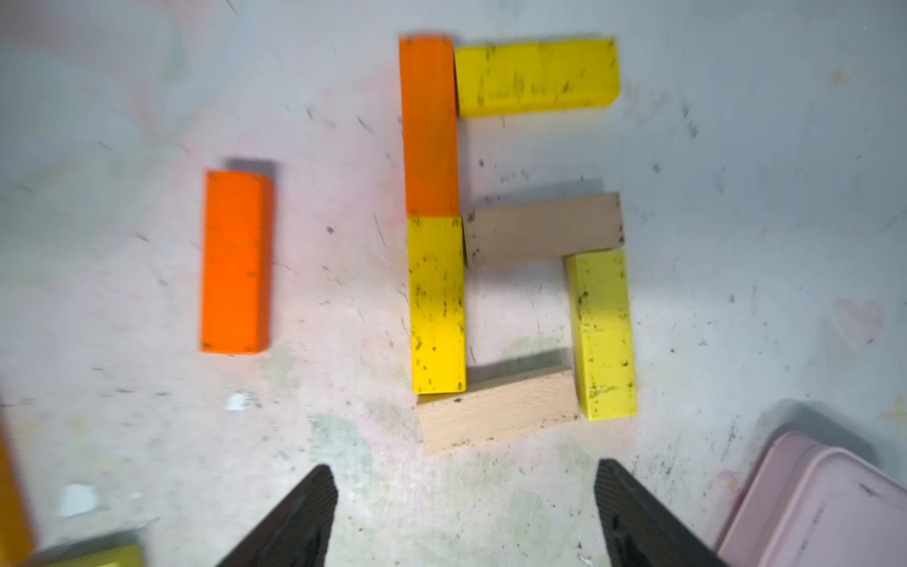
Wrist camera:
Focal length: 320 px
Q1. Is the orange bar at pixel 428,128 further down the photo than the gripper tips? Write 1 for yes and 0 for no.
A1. 0

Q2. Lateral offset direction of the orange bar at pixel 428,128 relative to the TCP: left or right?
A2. left

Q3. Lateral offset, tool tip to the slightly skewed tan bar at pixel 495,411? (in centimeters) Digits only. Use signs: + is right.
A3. 2.0

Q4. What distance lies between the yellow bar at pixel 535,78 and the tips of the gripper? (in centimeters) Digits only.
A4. 18.2

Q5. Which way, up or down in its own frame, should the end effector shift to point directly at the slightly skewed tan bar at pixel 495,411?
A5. down

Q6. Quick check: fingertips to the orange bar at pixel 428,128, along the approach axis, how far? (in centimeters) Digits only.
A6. 12.6

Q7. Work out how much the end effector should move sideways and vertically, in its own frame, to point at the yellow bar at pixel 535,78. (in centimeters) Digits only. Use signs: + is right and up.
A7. [4.0, 10.8]

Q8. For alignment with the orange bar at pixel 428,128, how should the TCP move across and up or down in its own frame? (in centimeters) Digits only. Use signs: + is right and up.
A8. [-1.7, 8.5]

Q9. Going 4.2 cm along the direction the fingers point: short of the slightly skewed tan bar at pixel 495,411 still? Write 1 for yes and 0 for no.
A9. 1

